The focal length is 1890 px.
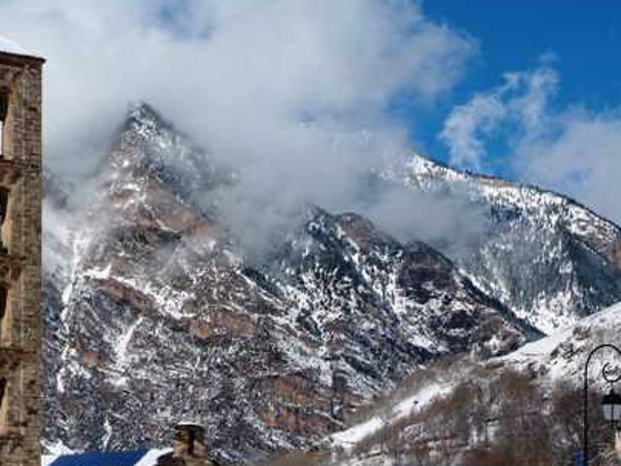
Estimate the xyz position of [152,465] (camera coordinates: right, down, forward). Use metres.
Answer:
(-5.38, 7.93, 64.19)

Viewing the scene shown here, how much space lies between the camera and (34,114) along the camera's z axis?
203 ft

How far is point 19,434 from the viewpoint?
5991 cm

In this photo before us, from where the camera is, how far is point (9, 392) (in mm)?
59905

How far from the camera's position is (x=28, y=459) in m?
60.0

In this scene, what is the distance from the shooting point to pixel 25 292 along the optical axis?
60.8 metres

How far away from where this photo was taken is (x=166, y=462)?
64074mm

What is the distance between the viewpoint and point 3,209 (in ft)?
200

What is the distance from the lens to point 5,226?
199 feet

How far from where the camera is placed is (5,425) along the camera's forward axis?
196ft
